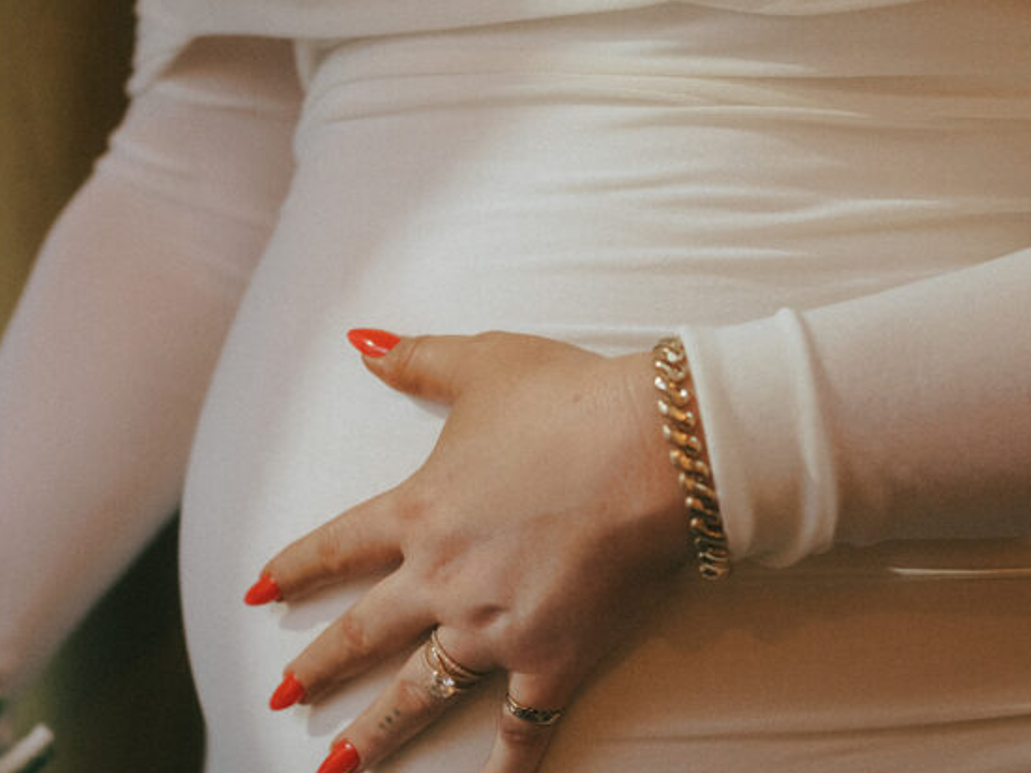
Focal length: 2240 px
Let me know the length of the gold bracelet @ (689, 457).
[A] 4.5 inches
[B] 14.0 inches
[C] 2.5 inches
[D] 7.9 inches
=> C
